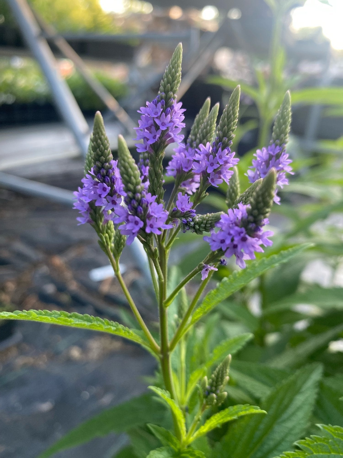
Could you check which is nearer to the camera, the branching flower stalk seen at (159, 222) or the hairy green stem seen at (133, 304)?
branching flower stalk
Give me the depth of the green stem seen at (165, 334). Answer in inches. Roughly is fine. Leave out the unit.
9
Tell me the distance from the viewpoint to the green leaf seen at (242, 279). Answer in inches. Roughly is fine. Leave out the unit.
8
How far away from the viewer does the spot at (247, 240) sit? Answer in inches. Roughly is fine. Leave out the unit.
7
